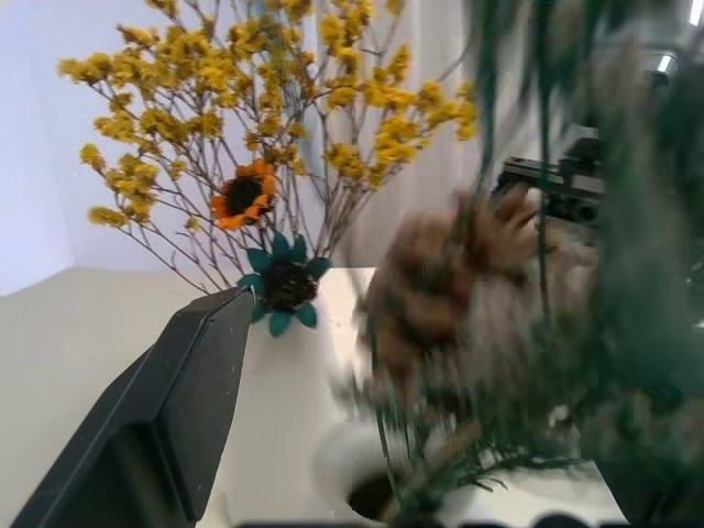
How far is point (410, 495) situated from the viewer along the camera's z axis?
0.404ft

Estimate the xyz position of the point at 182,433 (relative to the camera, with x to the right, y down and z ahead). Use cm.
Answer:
(-2.6, 2.6, 6.7)

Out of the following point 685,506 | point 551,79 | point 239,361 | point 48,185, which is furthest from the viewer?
point 48,185

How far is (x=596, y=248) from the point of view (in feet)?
0.26

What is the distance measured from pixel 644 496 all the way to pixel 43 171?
881 millimetres

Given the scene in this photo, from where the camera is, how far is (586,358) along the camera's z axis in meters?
0.07

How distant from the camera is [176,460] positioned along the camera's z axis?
2.59 inches

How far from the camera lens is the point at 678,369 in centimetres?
6.1

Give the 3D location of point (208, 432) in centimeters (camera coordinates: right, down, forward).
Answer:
(-2.5, 3.0, 7.6)

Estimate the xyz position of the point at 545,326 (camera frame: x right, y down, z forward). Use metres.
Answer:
(0.038, 0.012, 0.084)

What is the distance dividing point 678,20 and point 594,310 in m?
0.14

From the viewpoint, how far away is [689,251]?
0.07 meters

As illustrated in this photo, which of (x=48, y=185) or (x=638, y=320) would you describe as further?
(x=48, y=185)

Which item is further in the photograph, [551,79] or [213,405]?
[551,79]

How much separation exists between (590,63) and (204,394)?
140 mm

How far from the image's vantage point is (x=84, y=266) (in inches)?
32.01

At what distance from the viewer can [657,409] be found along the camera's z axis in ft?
0.21

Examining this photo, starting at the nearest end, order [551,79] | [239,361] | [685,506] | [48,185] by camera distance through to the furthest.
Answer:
[685,506]
[239,361]
[551,79]
[48,185]

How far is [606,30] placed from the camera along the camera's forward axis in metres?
0.13

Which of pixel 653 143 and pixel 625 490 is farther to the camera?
pixel 653 143

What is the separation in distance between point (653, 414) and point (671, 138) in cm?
7.6

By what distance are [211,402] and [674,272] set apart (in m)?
0.08
